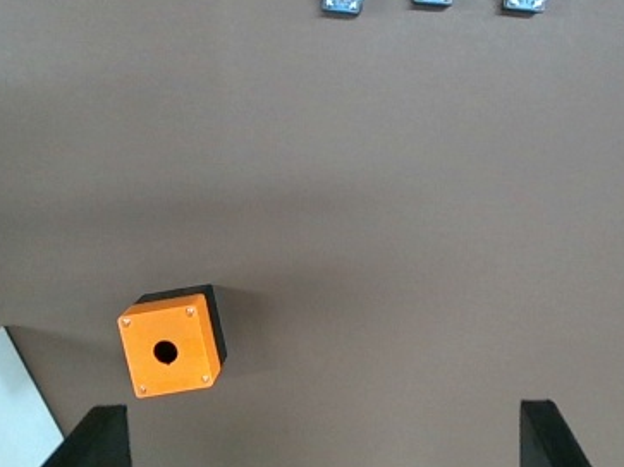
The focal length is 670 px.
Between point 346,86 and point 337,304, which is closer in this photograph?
point 346,86

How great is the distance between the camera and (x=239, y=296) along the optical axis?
664 mm

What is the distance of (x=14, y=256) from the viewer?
67.5cm

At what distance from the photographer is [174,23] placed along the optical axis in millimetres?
609

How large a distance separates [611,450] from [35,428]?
56.6 centimetres

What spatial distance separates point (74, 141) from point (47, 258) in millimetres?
119

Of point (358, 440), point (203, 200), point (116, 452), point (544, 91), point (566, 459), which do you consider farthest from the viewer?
point (358, 440)

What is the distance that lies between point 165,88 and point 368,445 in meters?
0.41

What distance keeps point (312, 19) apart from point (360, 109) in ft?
0.30

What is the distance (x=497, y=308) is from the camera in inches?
25.37

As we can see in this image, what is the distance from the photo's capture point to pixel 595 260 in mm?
624

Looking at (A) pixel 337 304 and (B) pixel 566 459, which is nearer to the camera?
(B) pixel 566 459

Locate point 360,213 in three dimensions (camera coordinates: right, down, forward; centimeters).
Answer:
(4.7, -2.0, 63.5)

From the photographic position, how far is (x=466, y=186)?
2.031 feet

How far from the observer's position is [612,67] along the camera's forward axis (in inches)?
22.88

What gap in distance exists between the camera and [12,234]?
0.67 meters

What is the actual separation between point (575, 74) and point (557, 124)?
0.159 feet

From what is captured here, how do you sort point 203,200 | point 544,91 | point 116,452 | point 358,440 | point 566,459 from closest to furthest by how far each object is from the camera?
1. point 566,459
2. point 116,452
3. point 544,91
4. point 203,200
5. point 358,440

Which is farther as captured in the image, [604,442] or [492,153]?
[604,442]

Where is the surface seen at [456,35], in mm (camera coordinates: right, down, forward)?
(132, -182, 588)

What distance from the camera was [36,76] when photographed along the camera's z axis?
2.074ft

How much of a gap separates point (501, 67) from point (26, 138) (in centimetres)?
45.1

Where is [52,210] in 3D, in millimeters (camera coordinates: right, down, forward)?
(-248, -24, 661)
